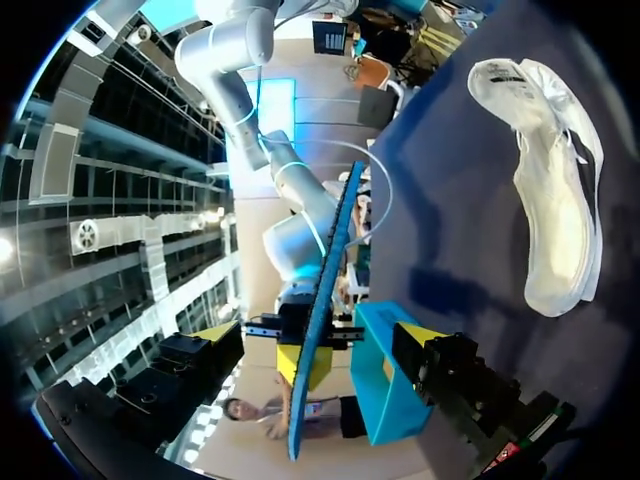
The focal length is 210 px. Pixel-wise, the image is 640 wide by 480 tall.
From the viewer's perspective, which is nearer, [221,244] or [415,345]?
[415,345]

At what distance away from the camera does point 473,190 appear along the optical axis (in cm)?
30.1

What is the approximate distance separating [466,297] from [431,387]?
361 mm

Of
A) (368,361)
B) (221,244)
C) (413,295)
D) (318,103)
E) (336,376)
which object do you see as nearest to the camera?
(413,295)

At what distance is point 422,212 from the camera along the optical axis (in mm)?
506

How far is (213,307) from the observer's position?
5677 millimetres

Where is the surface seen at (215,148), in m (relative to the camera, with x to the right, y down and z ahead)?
(-3.177, -2.989, 5.513)

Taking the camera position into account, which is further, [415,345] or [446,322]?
[446,322]

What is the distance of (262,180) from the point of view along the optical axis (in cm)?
199.6

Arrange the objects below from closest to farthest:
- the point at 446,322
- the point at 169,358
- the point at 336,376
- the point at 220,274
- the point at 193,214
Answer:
the point at 169,358 < the point at 446,322 < the point at 336,376 < the point at 193,214 < the point at 220,274

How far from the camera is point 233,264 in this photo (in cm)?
620.6

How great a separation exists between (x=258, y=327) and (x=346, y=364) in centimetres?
246.0

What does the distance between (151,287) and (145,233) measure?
1.113 metres

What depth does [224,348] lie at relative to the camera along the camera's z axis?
8.1 cm

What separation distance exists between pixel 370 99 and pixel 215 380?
1612 mm

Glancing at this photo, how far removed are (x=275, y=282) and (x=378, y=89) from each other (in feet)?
7.586

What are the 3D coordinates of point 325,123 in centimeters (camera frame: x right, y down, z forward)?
(7.6, -125.4, 192.9)

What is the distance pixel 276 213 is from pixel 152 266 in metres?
3.139

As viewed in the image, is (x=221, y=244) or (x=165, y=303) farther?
(x=221, y=244)

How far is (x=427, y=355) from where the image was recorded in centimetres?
6.6

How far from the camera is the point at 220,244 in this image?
6.185m

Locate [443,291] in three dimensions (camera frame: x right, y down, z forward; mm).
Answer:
(278, 103, 403)

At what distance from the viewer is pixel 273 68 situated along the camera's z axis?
5.755ft
